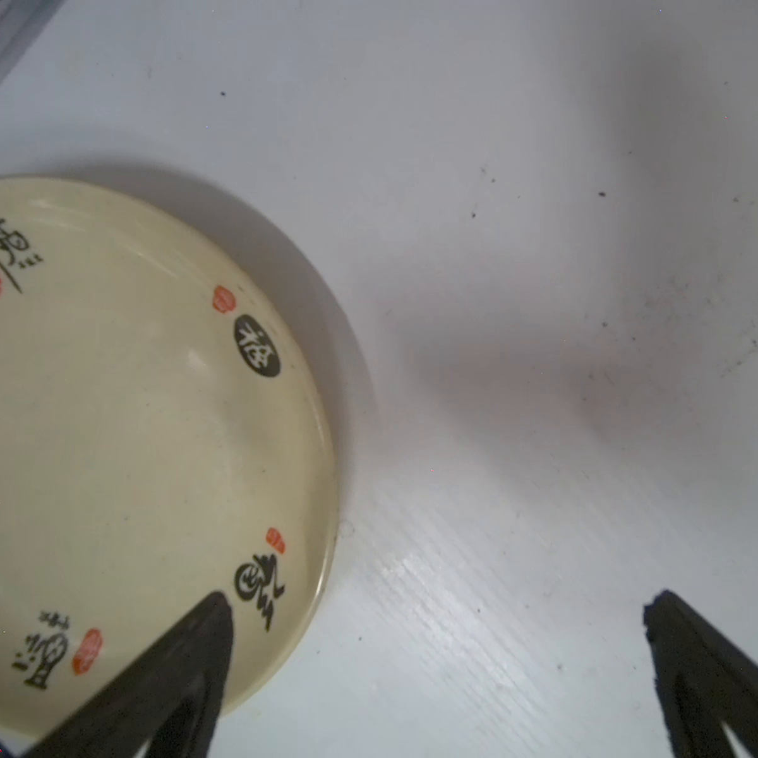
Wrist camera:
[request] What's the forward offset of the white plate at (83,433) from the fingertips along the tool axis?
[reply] 4.7 centimeters.
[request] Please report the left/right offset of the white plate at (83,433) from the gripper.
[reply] Left 11.0 centimeters.
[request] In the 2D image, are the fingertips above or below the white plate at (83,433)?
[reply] Below.
